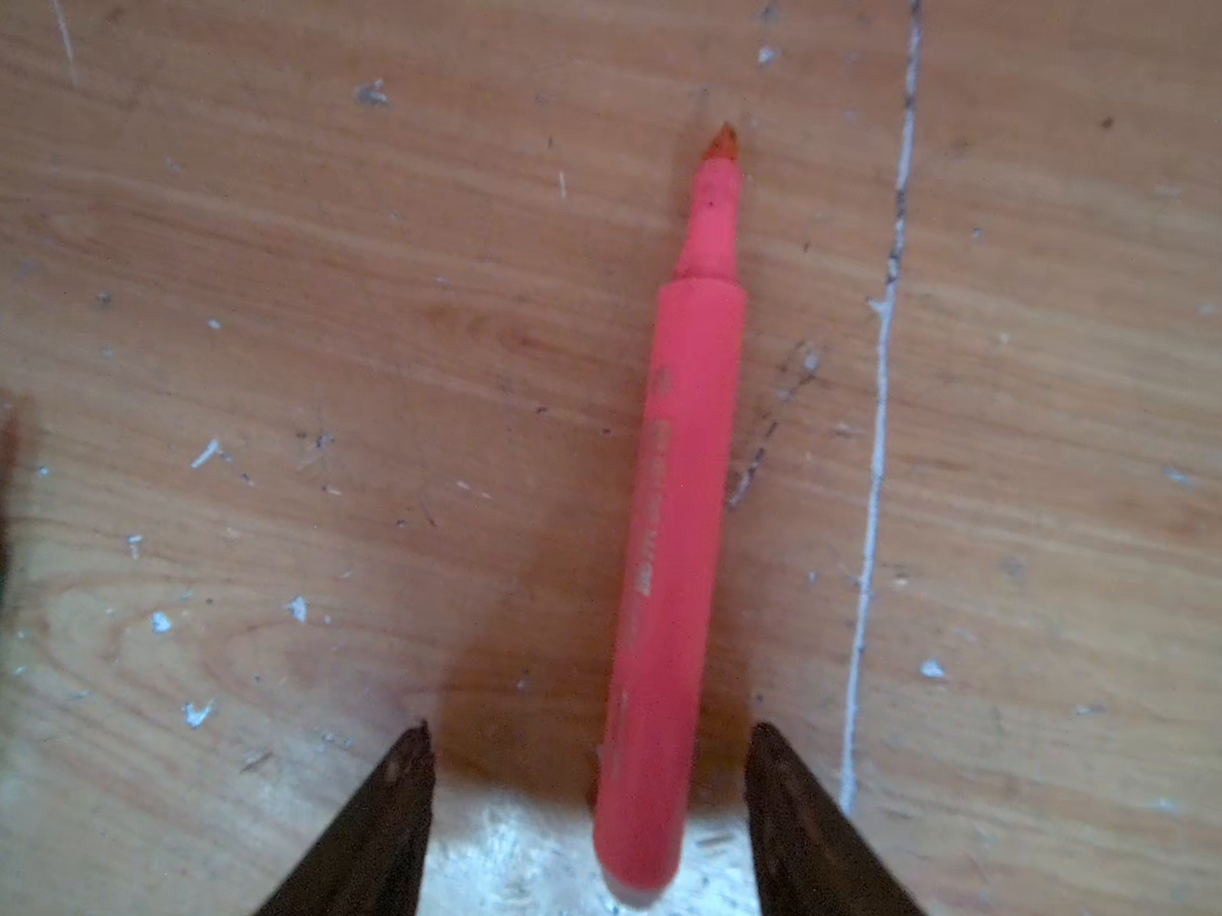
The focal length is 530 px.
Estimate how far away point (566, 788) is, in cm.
10.1
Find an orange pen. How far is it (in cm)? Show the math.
Location: (699, 319)
Opposite edges: (631, 508), (720, 519)
Span in pixels = sqrt((720 - 631)^2 + (519 - 508)^2) = 90 px
True span ≈ 1.5 cm
Depth = focal length * true span / span in pixels = 530 * 1.5 / 90 = 8.8 cm
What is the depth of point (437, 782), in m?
0.102
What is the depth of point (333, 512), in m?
0.101
